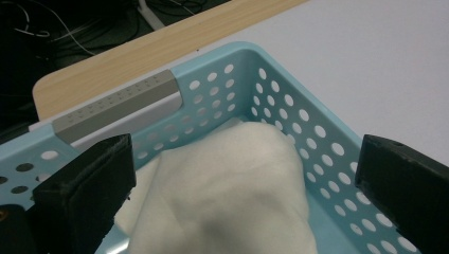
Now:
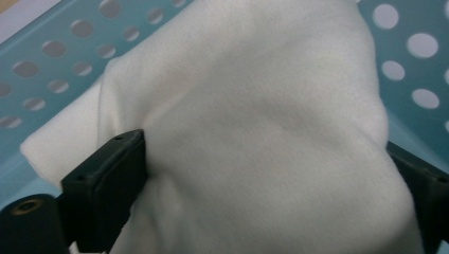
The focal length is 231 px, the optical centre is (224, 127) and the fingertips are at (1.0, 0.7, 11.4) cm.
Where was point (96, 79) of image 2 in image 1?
[159, 153]
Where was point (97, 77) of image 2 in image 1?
[160, 152]
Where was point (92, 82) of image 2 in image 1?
[157, 154]
